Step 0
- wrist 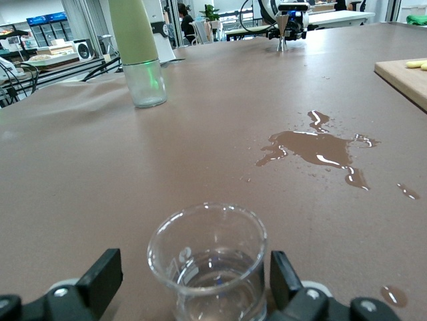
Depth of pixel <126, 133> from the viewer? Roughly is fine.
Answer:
16 inches
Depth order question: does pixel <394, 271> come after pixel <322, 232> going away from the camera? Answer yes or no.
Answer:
No
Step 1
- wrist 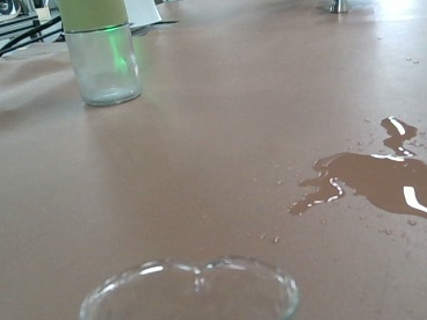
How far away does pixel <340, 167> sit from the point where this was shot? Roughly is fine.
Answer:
12 inches
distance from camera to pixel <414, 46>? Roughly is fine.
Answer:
24 inches
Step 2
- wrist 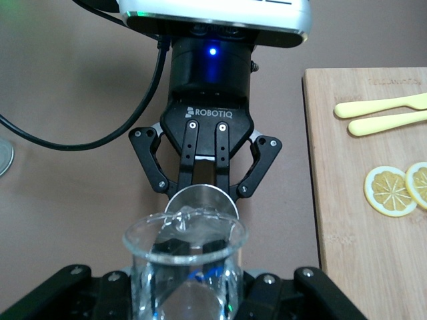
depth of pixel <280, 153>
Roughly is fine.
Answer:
13 inches
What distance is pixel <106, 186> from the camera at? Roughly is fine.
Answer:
13 inches
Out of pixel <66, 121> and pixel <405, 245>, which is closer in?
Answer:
Pixel <405, 245>
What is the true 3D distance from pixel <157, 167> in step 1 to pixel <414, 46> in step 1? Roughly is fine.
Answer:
17 inches
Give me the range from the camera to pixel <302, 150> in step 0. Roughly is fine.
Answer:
11 inches
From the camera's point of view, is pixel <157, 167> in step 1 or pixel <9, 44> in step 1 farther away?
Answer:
Pixel <9, 44> in step 1
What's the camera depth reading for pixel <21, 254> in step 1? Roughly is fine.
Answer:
10 inches
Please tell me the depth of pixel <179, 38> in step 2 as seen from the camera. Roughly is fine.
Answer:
7 inches
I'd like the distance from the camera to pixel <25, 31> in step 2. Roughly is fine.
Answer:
18 inches
